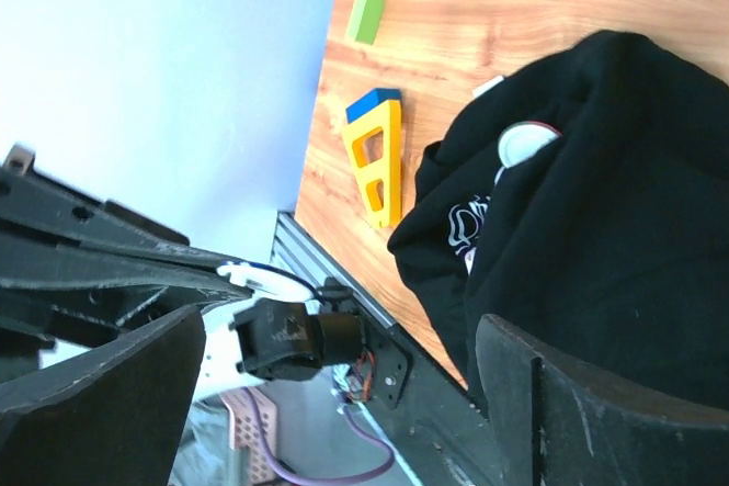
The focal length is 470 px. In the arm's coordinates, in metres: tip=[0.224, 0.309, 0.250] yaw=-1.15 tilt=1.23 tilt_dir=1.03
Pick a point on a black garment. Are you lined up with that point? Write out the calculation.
Black garment: at (647, 263)
Going straight down, the gripper lands at: (621, 297)
Offset right in the picture ≈ 0.007 m
Offset up in the picture ≈ 0.016 m
Picture right, in the arm's axes = (cos(yaw), sin(yaw)) = (cos(-1.15), sin(-1.15)) = (0.408, -0.913)
Picture up, in the arm's axes = (-sin(yaw), cos(yaw)) = (0.913, 0.408)
Move = offset right × picture right + offset up × picture up = 0.007 × (0.408, -0.913) + 0.016 × (0.913, 0.408) = (0.017, 0.000) m
New position = tip + move = (0.224, 0.309) + (0.017, 0.000) = (0.241, 0.309) m
Length of the move = √(0.017² + 0.000²) = 0.017 m
Lined up (within 0.02 m)? 0.017 < 0.02, so yes
